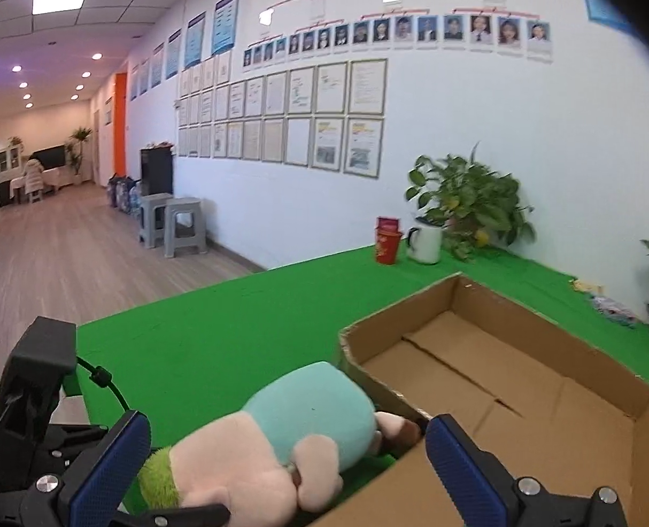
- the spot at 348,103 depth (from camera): 1620 millimeters
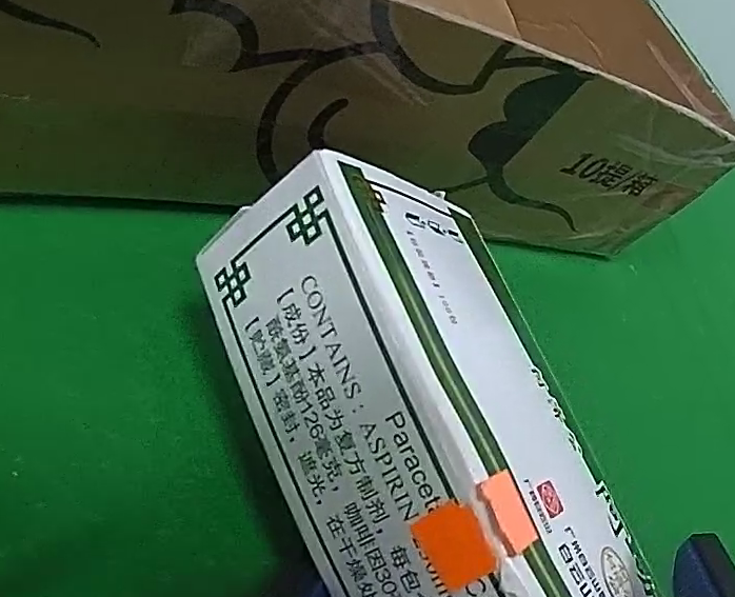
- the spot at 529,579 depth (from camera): 86 millimeters
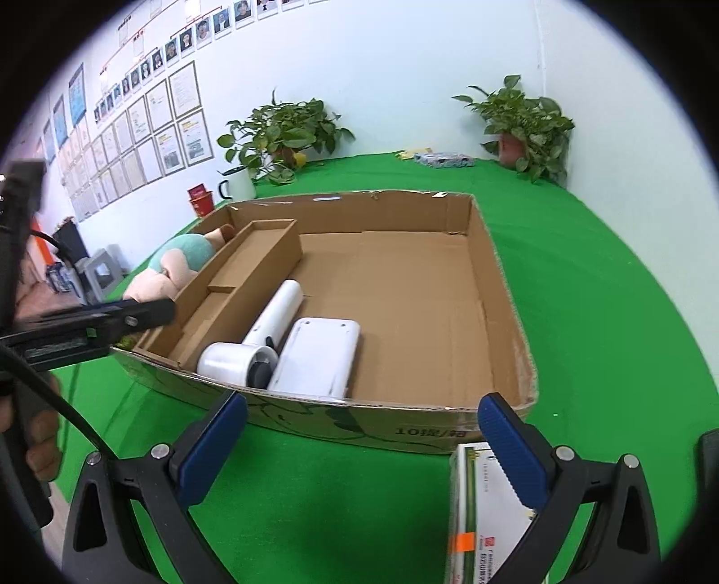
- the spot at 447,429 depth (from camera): 152 millimeters
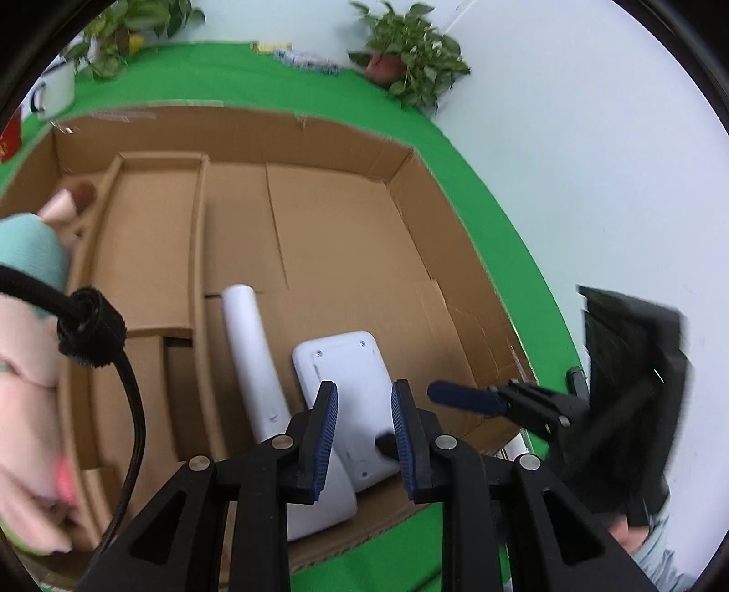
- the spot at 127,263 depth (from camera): 122 millimeters
